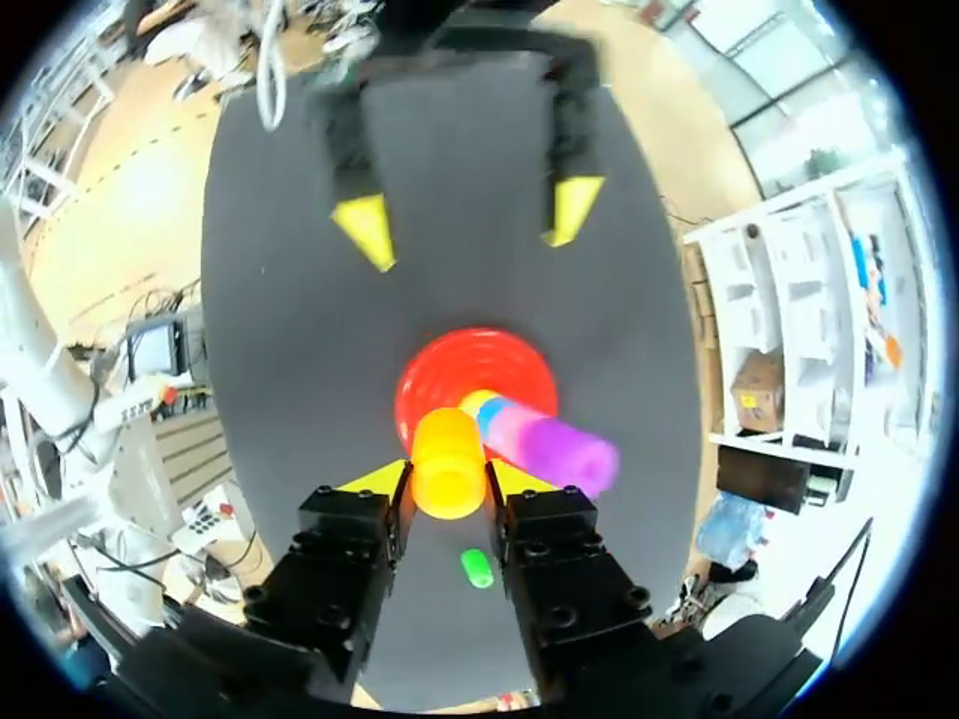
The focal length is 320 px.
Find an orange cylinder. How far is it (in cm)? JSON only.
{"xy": [447, 451], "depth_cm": 10.1}
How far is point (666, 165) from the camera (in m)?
1.306
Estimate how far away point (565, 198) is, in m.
0.138
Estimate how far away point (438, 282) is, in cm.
33.6
